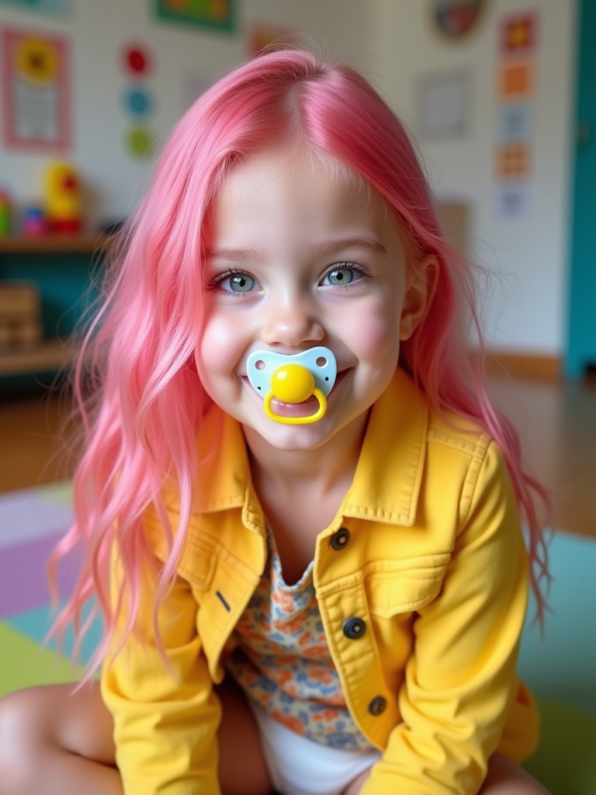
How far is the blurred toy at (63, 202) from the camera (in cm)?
282.6
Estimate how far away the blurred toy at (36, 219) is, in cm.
275.8
